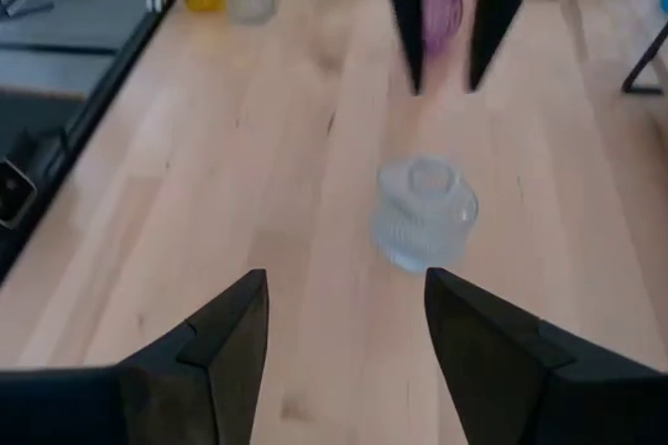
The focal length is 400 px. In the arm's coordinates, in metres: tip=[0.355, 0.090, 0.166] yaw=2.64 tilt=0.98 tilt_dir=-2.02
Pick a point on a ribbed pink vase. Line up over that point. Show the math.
Ribbed pink vase: at (445, 20)
Spot straight below the gripper: (343, 412)
Offset right in the picture: about 0.118 m
Offset up in the picture: about 0.350 m
Picture right, in the arm's axes = (cos(yaw), sin(yaw)) = (cos(2.64), sin(2.64)) = (-0.877, 0.481)
Picture up, in the arm's axes = (-sin(yaw), cos(yaw)) = (-0.481, -0.877)
Move = offset right * picture right + offset up * picture up = 0.118 * (-0.877, 0.481) + 0.350 * (-0.481, -0.877) = (-0.272, -0.250) m
Target = tip + move = (0.355, 0.090) + (-0.272, -0.250) = (0.083, -0.160) m
Distance to move = sqrt((-0.272)^2 + (-0.250)^2) = 0.369 m
Already lined up (within 0.02 m)? 0.369 >= 0.02, so no
